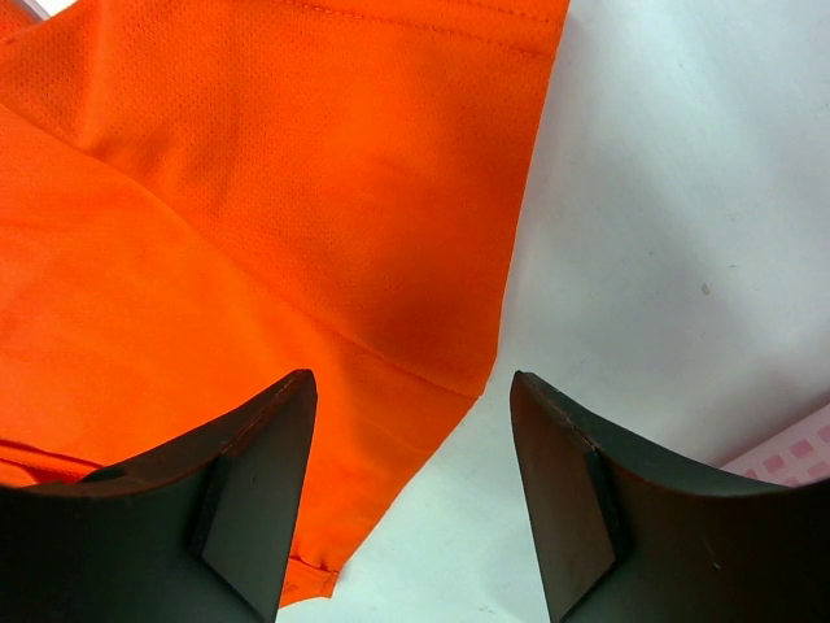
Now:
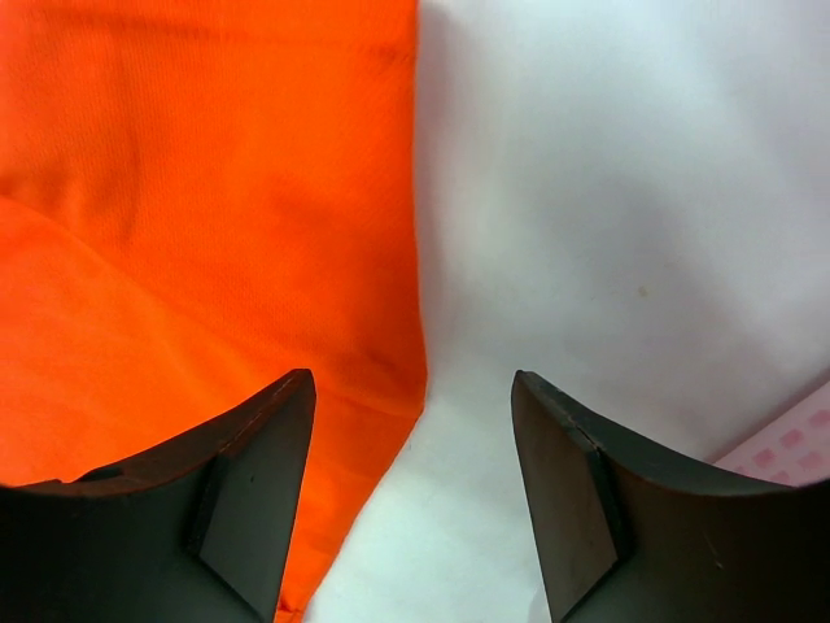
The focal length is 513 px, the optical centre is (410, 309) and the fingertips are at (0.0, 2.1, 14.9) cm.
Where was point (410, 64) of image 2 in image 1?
[548, 66]
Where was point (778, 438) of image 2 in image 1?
[788, 446]
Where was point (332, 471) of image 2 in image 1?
[390, 442]
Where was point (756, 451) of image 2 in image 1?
[767, 456]
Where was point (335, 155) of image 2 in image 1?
[448, 141]
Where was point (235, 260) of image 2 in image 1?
[321, 235]
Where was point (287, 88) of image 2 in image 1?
[404, 71]
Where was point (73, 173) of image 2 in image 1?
[173, 141]
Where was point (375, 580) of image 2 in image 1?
[411, 546]
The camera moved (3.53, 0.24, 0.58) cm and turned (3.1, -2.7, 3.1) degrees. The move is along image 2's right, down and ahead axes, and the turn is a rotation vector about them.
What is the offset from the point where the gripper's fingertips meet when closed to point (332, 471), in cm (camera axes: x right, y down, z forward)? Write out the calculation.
Same point in image 1: (390, 442)
Lens distortion: small
With the camera's turn undone = (390, 442) rotated by (-3.1, 2.7, -3.1) degrees = (422, 472)
Shift in x = 422 - 332 = 90 px
Pixels from centre = 422 - 410 = 12 px
Depth = (focal length · move right - pixels from centre · move ahead) / shift = (513 · 3.53 - 12 · 0.58) / 90 = (1810.89 - 6.96) / 90 = 1803.93 / 90 = 20.0 cm
Right of the camera = (x - centre x) · depth / focal length = (332 - 410) · 20.0 / 513 = -3.0 cm
Down from the camera = (y - centre y) · depth / focal length = (471 - 309) · 20.0 / 513 = 6.3 cm
From the fingertips = (right, down, depth) - fingertips = (-3.0, 6.3, 20.0) - (0.0, 2.1, 14.9) = (-3.0, 4.2, 5.1) cm
Between the fingers? no
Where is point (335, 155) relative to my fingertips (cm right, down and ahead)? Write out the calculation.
Same point in image 1: (448, 141)
Lens distortion: small
With the camera's turn undone = (448, 141) rotated by (-3.1, 2.7, -3.1) degrees = (463, 168)
Shift in x = 463 - 335 = 128 px
Pixels from centre = 463 - 410 = 53 px
Depth = (focal length · move right - pixels from centre · move ahead) / shift = (513 · 3.53 - 53 · 0.58) / 128 = (1810.89 - 30.74) / 128 = 1780.15 / 128 = 13.9 cm
Right of the camera = (x - centre x) · depth / focal length = (335 - 410) · 13.9 / 513 = -2.0 cm
Down from the camera = (y - centre y) · depth / focal length = (155 - 309) · 13.9 / 513 = -4.2 cm
From the fingertips = (right, down, depth) - fingertips = (-2.0, -4.2, 13.9) - (0.0, 2.1, 14.9) = (-2.0, -6.3, -1.0) cm
Between the fingers? no
